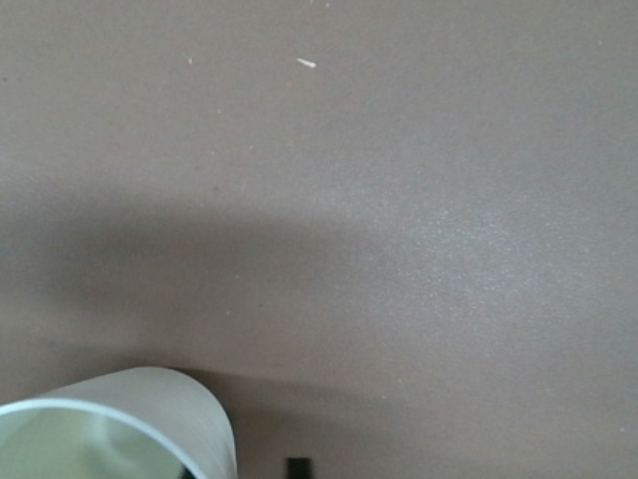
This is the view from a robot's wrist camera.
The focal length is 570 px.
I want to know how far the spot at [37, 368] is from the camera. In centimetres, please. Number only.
19.0
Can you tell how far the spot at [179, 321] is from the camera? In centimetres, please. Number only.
19.2
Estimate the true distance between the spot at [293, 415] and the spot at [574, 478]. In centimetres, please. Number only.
10.0
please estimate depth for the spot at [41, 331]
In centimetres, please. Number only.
19.0
